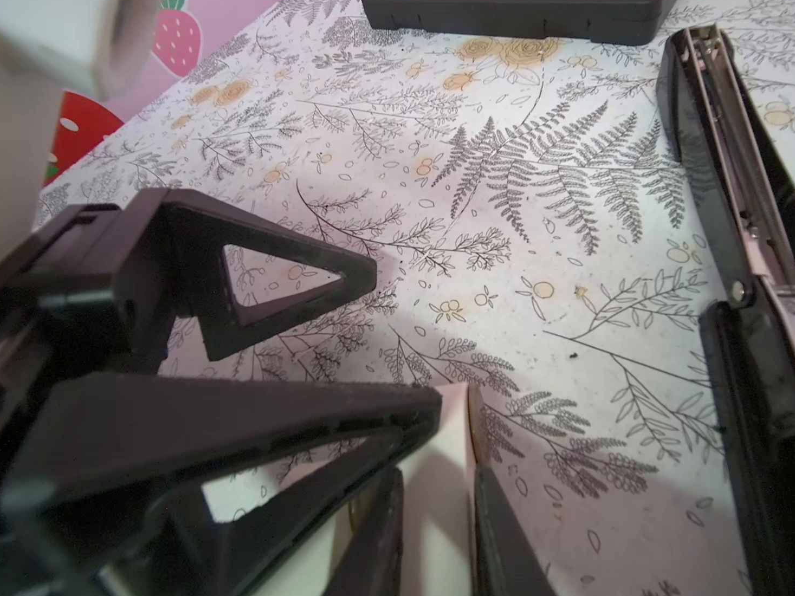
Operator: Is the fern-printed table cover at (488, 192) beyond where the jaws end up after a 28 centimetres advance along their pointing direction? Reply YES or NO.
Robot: NO
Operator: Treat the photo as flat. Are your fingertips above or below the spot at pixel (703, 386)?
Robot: Below
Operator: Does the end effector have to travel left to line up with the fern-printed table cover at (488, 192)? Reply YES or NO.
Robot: NO
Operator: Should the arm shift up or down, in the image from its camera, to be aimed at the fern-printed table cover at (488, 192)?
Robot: Up
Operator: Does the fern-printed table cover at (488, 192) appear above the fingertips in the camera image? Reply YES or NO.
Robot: YES
